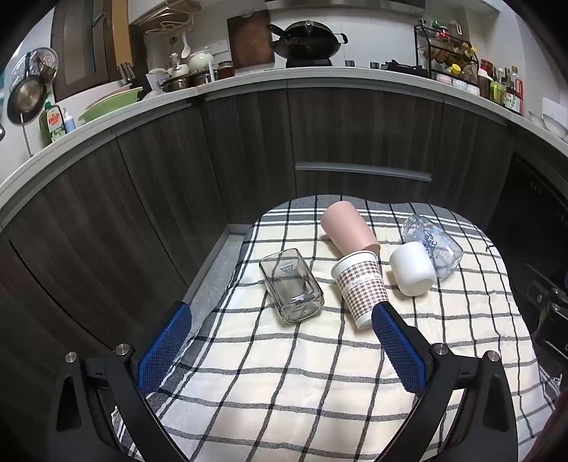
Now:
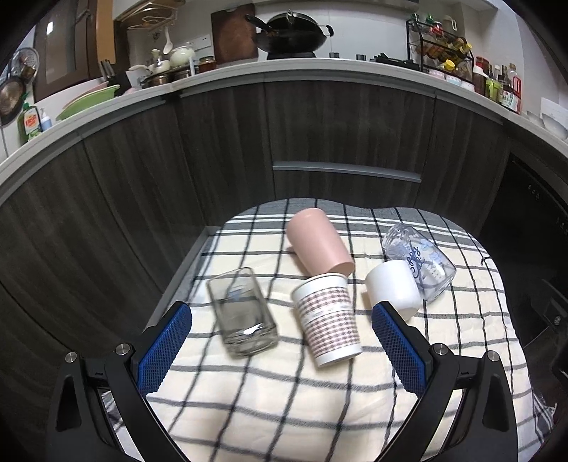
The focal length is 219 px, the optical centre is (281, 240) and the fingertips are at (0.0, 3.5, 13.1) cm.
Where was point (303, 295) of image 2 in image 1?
[343, 268]
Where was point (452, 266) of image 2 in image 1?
[460, 250]
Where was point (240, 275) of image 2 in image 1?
[282, 259]
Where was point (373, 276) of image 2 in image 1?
[396, 255]
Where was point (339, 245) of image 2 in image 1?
[367, 231]
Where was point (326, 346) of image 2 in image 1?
[365, 308]
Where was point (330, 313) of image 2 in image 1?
[367, 281]
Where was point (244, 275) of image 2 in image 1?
[286, 258]
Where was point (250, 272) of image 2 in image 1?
[296, 253]
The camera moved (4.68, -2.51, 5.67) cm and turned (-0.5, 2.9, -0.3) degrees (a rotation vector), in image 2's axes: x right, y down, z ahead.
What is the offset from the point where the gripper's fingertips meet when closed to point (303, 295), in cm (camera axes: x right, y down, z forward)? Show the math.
Match in image 1: (343, 268)
Lens distortion: small
Corrected for the turn = (343, 268) rotated by (0.5, -2.9, 0.3) degrees = (331, 266)
Shift in y = 266 - 295 = -29 px
Pixels from centre = 266 - 240 = 26 px
Depth = (focal length * move down - pixels from centre * move ahead) / shift = (219 * (-2.51) - 26 * 5.67) / (-29) = (-549.69 - 147.42) / (-29) = -697.11 / (-29) = 24.0 cm
Right of the camera = (x - centre x) * depth / focal length = (303 - 281) * 24.0 / 219 = 2.4 cm
Down from the camera = (y - centre y) * depth / focal length = (295 - 240) * 24.0 / 219 = 6.0 cm
Offset = (right, down, depth) - fingertips = (2.4, 6.0, 24.0) - (0.0, 3.5, 13.1) = (2.4, 2.5, 10.9) cm
Between the fingers? no
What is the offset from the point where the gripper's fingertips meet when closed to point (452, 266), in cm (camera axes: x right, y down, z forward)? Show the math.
Match in image 1: (460, 250)
Lens distortion: too large to triangulate
Depth by eye ≈ 23.9 cm
Right of the camera ≈ 24.2 cm
Down from the camera ≈ 3.7 cm
Offset = (right, down, depth) - fingertips = (24.2, 3.7, 23.9) - (0.0, 3.5, 13.1) = (24.2, 0.2, 10.8) cm
Between the fingers? no
